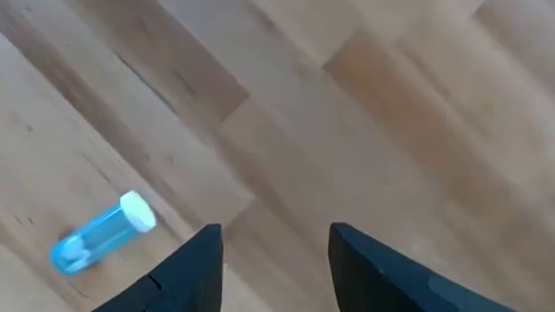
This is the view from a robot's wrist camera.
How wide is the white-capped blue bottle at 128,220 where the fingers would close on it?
2.2 centimetres
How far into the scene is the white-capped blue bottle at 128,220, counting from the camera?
24.0 centimetres
